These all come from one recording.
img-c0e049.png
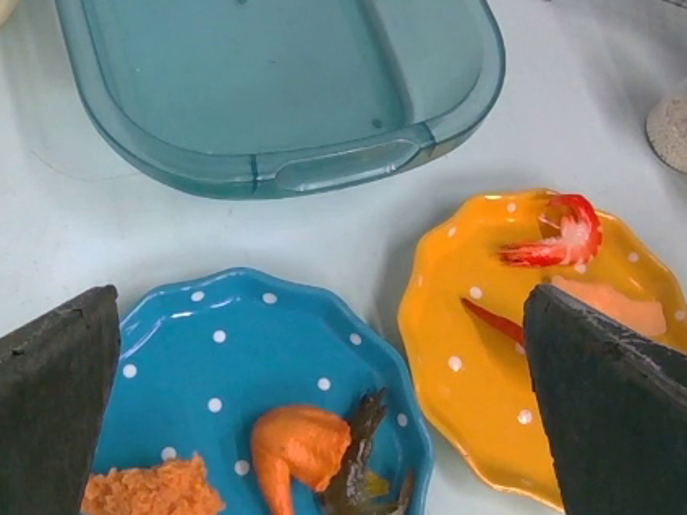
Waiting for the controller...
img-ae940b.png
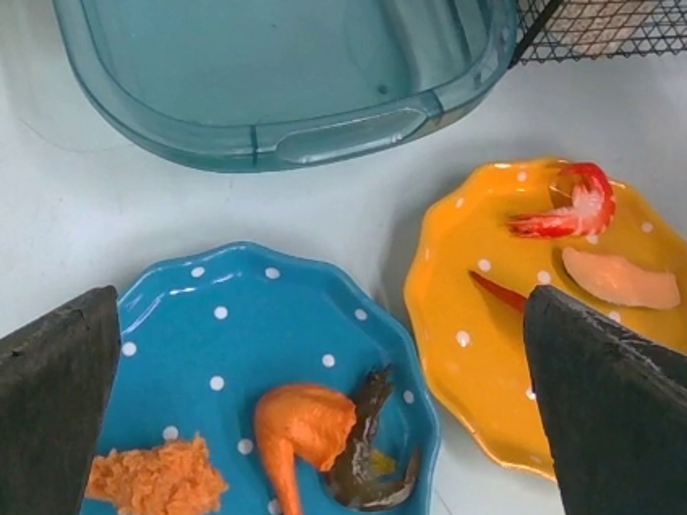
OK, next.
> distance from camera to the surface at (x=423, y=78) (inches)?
approximately 18.3 inches
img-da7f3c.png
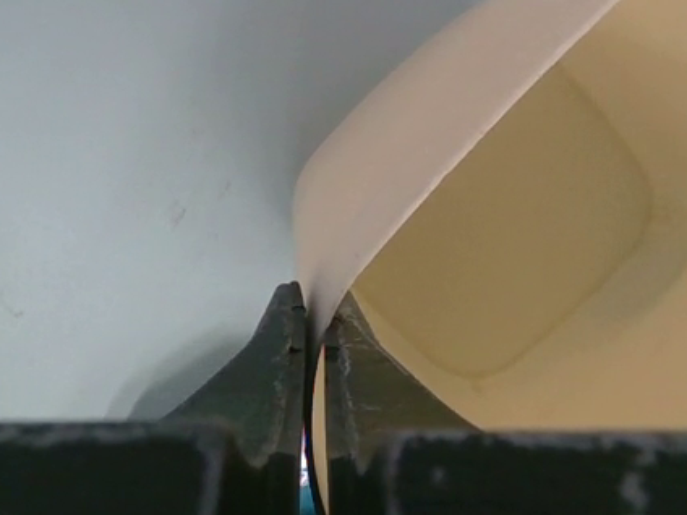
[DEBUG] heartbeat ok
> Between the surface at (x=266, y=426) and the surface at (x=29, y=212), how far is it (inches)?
approximately 12.2 inches
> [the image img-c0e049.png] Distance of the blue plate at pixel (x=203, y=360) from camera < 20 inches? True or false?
true
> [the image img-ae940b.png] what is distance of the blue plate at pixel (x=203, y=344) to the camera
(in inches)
approximately 14.6 inches
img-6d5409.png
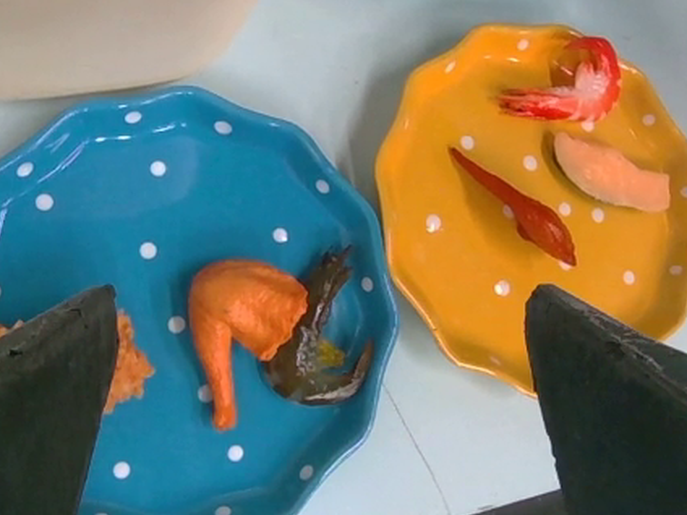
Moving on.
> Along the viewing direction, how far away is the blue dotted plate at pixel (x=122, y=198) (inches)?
approximately 12.2 inches
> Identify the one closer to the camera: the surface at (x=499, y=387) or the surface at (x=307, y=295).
the surface at (x=307, y=295)
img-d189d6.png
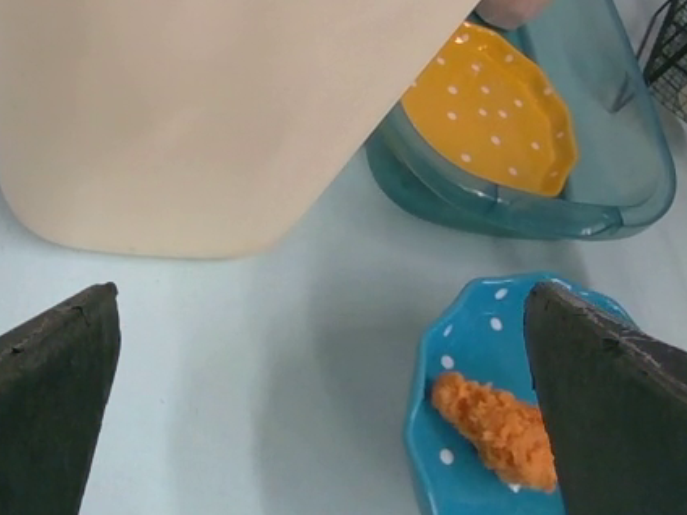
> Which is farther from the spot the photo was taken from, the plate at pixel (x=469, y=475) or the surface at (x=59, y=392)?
the plate at pixel (x=469, y=475)
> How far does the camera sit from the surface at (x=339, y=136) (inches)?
approximately 12.7 inches
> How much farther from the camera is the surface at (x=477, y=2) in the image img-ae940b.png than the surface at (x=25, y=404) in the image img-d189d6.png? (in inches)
12.1 inches
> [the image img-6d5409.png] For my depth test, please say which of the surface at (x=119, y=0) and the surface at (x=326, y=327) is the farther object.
the surface at (x=326, y=327)
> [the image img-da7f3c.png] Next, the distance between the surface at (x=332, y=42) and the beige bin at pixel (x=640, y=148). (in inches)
approximately 6.7 inches
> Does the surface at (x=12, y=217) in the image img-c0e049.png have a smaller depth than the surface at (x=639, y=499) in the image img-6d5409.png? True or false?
false
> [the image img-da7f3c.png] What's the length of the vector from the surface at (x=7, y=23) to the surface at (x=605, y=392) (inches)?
approximately 13.1 inches
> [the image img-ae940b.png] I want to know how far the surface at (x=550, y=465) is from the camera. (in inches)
approximately 15.1 inches
